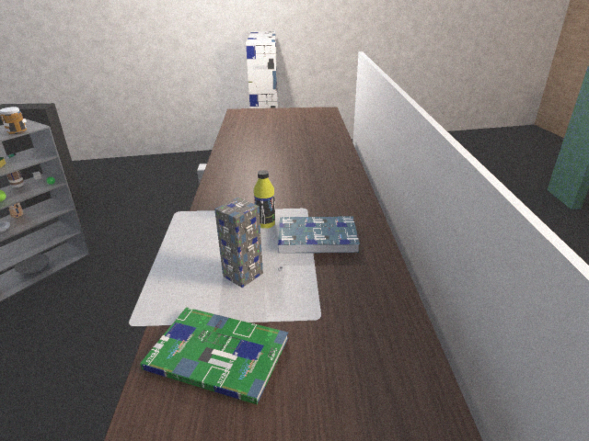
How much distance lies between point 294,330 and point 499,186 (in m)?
0.49

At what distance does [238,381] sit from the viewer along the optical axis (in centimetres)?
73.4

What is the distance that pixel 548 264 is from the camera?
64.1 centimetres

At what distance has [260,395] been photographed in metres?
0.73

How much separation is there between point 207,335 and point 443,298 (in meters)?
0.60

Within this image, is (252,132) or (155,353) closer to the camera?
(155,353)

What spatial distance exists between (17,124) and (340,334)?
2.04m

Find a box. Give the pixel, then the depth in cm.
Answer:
(239, 241), 91.4 cm

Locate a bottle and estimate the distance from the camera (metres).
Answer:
(265, 199), 1.157 metres

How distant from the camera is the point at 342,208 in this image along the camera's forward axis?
1.30 meters

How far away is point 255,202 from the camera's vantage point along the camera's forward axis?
1176mm

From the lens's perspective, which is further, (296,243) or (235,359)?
(296,243)

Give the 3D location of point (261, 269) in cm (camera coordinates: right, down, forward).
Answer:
(-7.9, 11.9, 101.3)

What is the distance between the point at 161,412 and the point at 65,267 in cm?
212.1

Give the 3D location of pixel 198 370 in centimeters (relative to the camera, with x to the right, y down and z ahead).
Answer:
(-17.3, 27.0, 75.5)

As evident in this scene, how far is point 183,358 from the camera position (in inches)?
30.68

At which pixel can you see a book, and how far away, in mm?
[217,354], 788 mm

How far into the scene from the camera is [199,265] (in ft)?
3.45

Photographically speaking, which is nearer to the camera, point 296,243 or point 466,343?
point 466,343

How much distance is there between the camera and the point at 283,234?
3.691 ft
